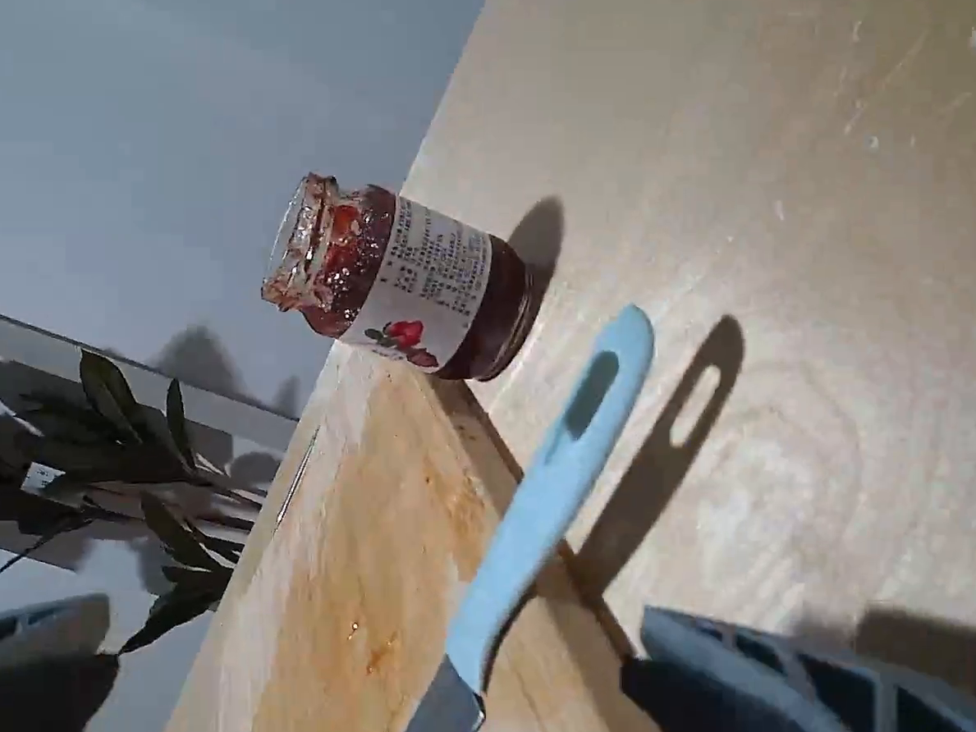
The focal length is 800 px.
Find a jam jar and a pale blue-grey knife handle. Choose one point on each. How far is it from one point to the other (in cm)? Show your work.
Jam jar: at (384, 275), depth ≈ 27.0 cm
Pale blue-grey knife handle: at (566, 468), depth ≈ 18.1 cm
Offset across the image ≈ 6.9 cm
Depth offset = 27.0 − 18.1 = 8.9 cm
Total distance = √(offset across the image² + depth offset²) = √(6.9² + 8.9²) = 11.3 cm
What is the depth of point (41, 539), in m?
1.734
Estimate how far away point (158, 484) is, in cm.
178.3
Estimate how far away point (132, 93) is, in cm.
168.7
